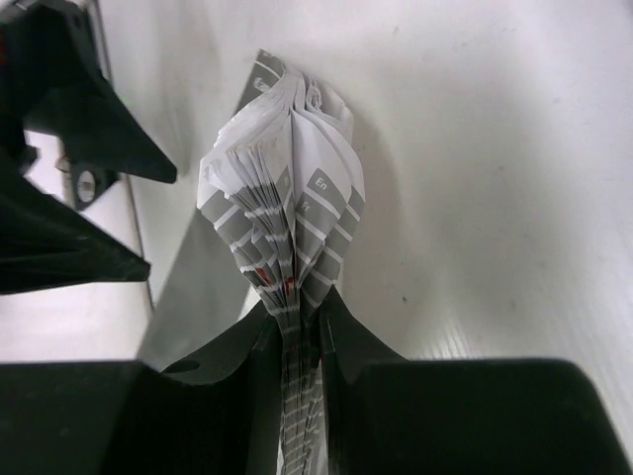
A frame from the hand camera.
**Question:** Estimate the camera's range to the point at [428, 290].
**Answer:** About 19 centimetres.

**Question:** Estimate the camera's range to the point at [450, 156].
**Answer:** About 18 centimetres.

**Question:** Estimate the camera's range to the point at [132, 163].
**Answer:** About 29 centimetres.

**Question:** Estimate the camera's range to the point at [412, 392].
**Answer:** About 3 centimetres.

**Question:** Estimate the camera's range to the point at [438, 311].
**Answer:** About 19 centimetres.

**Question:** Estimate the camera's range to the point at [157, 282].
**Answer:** About 32 centimetres.

